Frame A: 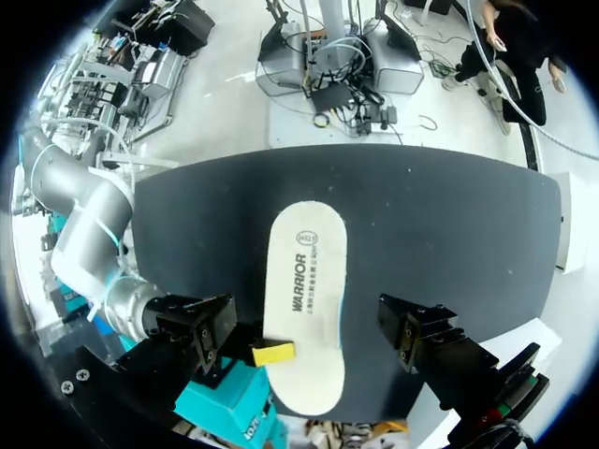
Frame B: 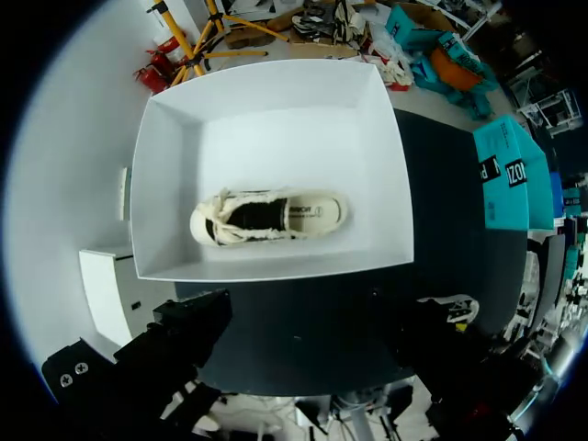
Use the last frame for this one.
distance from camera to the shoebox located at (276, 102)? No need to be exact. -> The shoebox located at (276, 102) sits about 12 inches away.
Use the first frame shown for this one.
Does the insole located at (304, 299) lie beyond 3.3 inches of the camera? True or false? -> True
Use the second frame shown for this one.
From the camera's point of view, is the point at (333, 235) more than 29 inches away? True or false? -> False
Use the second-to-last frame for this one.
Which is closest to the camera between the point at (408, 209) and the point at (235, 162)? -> That would be the point at (408, 209).
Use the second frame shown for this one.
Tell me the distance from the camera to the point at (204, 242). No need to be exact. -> Approximately 12 inches.
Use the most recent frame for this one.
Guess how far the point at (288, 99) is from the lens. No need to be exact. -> I'd say 12 inches.
